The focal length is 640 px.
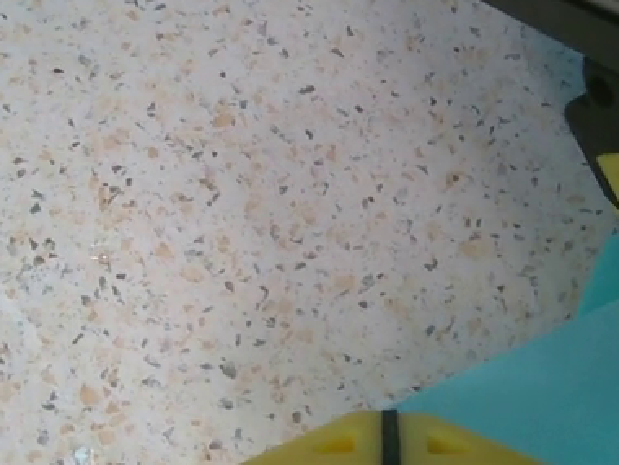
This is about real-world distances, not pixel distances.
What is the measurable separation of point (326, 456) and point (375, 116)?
118 mm

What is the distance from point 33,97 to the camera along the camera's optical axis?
0.565 feet

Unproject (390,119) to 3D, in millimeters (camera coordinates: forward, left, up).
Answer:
(178, -23, 32)

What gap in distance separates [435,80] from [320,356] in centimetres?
8.4

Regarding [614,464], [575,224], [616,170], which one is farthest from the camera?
[575,224]

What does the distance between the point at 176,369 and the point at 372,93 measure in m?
0.090

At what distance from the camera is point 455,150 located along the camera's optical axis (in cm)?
17.7

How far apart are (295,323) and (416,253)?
3.7 cm

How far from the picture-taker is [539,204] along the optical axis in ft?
0.578

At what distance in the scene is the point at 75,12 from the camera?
17.7 cm

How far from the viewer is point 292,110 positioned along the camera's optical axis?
6.94 inches

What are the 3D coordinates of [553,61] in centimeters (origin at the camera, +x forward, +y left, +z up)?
(18.4, -7.4, 5.2)

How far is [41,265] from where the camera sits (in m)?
0.165

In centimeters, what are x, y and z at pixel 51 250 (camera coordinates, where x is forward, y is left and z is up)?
(16.6, 6.3, -0.4)

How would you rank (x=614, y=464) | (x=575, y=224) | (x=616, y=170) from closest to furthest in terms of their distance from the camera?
(x=616, y=170), (x=614, y=464), (x=575, y=224)

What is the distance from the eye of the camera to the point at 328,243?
0.559 ft

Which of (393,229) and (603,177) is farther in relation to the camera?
(393,229)

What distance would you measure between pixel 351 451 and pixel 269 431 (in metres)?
0.086

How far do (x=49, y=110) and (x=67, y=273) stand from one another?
0.043 metres

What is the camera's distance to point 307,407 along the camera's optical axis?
163 millimetres

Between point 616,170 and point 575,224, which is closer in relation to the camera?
point 616,170

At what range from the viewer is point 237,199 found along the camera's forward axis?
0.561 ft

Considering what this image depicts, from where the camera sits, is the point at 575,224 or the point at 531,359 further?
the point at 575,224
